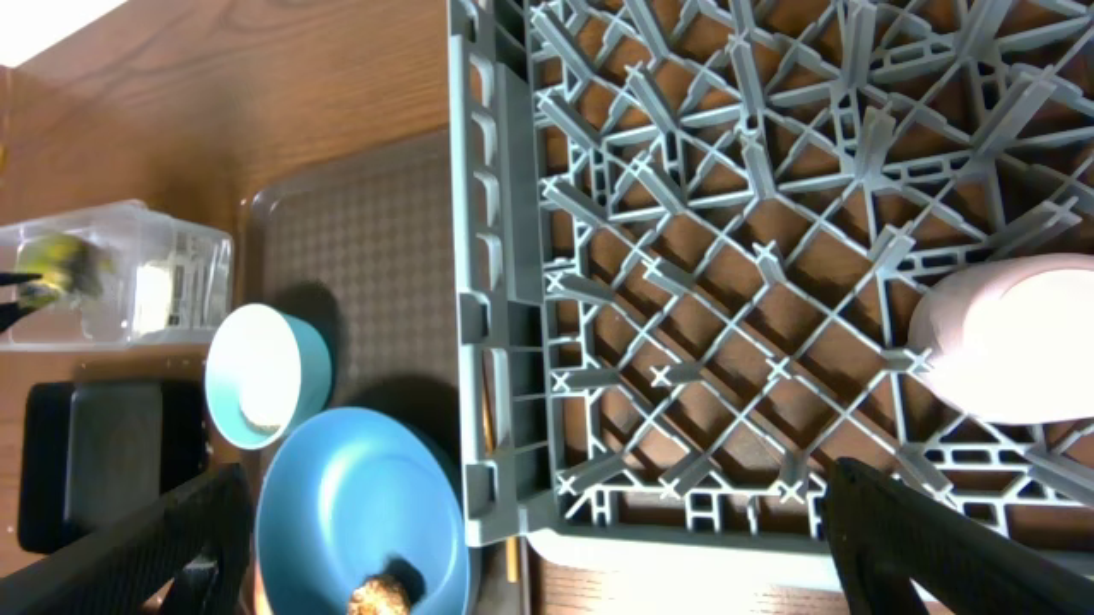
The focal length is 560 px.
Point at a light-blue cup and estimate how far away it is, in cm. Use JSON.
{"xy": [267, 364], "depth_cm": 49.9}
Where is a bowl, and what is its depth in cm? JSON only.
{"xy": [359, 503], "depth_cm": 45.1}
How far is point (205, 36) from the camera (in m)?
0.626
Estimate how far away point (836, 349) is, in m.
0.308
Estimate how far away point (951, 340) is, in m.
0.218
